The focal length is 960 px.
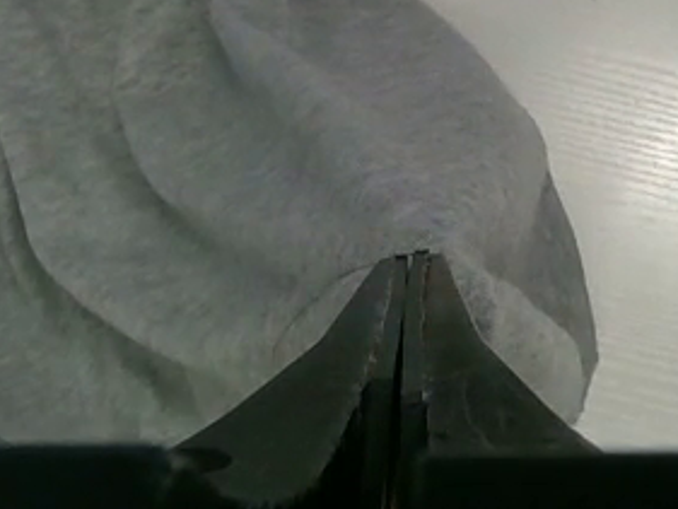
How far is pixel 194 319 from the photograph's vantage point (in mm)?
311

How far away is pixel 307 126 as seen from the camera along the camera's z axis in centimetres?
30.6

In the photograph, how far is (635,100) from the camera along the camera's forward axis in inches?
13.44

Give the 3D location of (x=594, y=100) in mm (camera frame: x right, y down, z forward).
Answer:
(95, -57, 345)

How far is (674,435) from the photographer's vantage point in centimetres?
32.5

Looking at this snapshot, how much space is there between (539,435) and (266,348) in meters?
0.220

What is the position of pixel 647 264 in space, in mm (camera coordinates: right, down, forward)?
(110, 4, 333)

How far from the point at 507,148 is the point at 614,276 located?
0.229 ft

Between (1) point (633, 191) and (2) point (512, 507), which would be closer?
(2) point (512, 507)

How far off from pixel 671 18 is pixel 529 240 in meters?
0.110

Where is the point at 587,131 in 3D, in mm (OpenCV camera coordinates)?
(92, -45, 344)

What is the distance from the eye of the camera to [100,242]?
1.056ft

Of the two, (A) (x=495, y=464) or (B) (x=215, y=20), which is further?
(B) (x=215, y=20)

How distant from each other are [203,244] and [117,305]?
3.3 centimetres

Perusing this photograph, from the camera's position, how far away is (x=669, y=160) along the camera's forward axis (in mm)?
336

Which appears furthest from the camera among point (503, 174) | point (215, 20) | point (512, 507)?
point (215, 20)

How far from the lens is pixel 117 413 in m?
0.352

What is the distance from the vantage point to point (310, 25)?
1.106 ft

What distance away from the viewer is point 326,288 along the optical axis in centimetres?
29.2

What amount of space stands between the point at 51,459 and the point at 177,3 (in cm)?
32.6

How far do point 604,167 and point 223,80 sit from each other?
0.140m

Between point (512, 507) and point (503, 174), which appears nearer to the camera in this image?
point (512, 507)

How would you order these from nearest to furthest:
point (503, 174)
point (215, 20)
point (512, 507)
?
1. point (512, 507)
2. point (503, 174)
3. point (215, 20)
